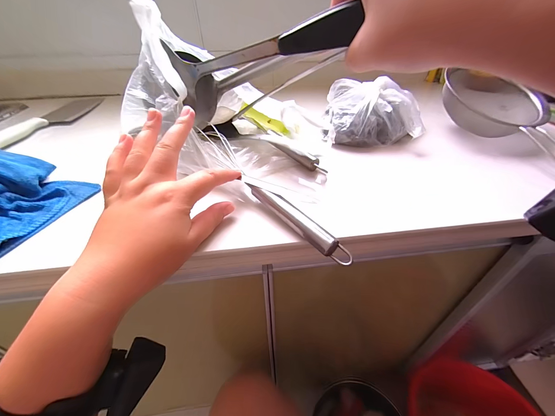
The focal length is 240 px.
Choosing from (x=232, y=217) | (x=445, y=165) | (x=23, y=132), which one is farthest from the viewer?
(x=23, y=132)

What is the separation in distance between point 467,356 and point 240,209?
0.950 m

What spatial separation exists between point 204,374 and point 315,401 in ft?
0.983

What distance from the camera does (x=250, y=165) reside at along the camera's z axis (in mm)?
325

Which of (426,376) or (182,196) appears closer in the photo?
(182,196)

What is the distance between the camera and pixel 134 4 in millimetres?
207

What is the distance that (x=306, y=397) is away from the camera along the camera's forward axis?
0.628 meters

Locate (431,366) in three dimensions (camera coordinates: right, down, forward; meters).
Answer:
(0.430, 0.443, 0.681)

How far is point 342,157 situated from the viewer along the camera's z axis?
0.359 metres

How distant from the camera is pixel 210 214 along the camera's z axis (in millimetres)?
233

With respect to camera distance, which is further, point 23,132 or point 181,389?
point 181,389

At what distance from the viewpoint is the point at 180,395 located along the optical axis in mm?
629

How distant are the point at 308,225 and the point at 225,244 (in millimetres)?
82

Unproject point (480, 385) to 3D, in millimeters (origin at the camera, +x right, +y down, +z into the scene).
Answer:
(481, 419, 578)

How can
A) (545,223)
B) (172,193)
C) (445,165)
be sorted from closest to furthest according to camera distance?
1. (545,223)
2. (172,193)
3. (445,165)

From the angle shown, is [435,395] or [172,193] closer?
[172,193]

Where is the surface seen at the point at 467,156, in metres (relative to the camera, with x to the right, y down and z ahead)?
(0.260, -0.070, 0.335)

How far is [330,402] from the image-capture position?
0.637 m

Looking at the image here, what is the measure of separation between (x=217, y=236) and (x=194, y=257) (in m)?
0.030

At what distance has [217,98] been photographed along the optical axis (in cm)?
34.5

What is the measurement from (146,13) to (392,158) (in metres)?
0.328

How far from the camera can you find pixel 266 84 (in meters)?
0.626

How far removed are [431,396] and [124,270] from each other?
0.868 m
